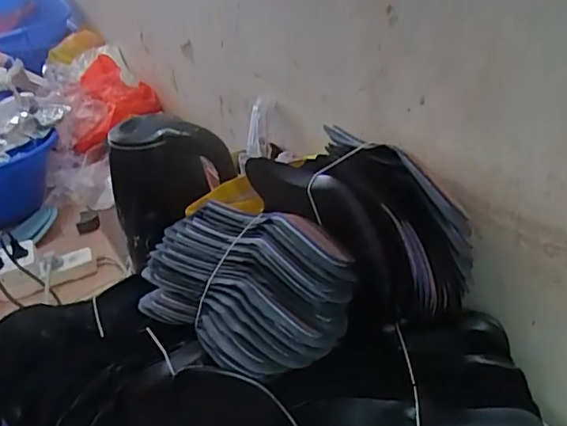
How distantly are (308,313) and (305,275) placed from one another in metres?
0.04

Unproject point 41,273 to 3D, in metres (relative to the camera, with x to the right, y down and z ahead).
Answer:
(-0.421, 0.105, 0.948)

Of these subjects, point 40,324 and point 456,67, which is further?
point 40,324

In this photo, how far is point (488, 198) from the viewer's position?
583mm

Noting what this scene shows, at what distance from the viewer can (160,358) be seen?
2.055 feet

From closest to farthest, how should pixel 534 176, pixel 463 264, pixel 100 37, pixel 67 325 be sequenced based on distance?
pixel 534 176
pixel 463 264
pixel 67 325
pixel 100 37

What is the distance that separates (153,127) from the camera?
78.1cm

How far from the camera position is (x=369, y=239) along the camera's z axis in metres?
0.54

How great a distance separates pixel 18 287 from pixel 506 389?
2.574ft

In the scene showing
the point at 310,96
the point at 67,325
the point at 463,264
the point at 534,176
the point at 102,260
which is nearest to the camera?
the point at 534,176

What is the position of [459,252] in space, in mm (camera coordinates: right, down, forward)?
(187, 42, 562)

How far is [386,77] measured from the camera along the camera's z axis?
0.67 m

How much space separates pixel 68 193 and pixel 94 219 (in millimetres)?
142

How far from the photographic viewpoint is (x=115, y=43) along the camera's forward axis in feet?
5.04

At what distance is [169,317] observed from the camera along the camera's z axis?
67.9 centimetres

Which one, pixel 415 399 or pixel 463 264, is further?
pixel 463 264

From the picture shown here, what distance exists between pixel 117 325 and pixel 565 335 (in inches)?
21.25

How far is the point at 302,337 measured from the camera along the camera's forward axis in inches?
21.16

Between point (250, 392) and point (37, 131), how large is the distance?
0.81 meters

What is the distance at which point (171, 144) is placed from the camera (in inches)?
30.14

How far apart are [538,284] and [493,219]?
0.08 m

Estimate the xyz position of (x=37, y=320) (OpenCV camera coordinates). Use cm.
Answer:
(-33.8, 14.7, 75.0)

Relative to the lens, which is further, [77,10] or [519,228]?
[77,10]
